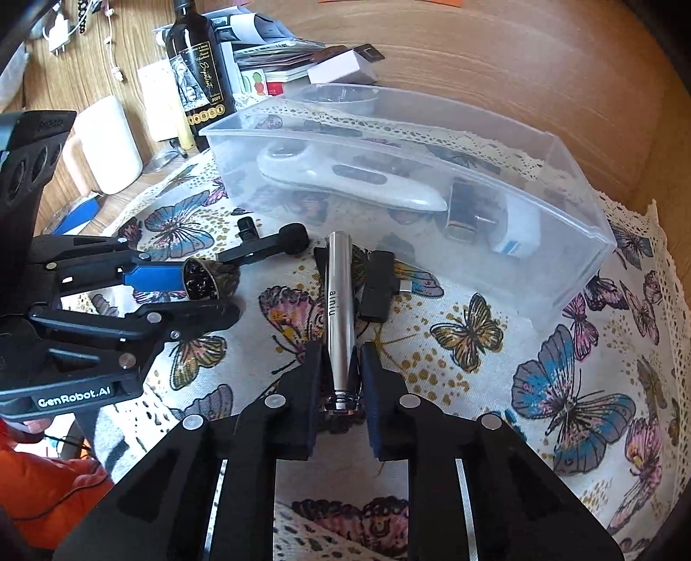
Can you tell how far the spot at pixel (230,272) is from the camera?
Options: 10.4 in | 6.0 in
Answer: 6.0 in
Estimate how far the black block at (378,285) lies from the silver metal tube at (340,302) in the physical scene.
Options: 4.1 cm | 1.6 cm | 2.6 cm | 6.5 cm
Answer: 2.6 cm
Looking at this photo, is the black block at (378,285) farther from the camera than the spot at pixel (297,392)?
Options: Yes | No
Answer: Yes
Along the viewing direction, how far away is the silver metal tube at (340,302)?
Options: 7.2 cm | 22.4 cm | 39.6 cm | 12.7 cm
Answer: 12.7 cm
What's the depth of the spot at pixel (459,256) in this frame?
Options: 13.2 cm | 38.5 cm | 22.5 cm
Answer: 13.2 cm
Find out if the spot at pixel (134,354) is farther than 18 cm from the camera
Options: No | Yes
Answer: No
